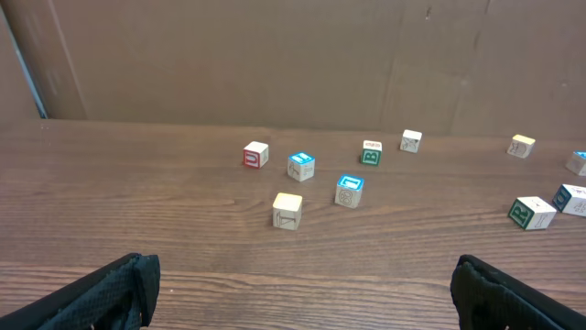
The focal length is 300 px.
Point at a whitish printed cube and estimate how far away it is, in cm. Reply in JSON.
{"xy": [532, 212], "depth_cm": 35.8}
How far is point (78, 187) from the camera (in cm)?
41.2
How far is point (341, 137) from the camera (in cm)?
59.2
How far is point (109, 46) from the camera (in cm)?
58.8
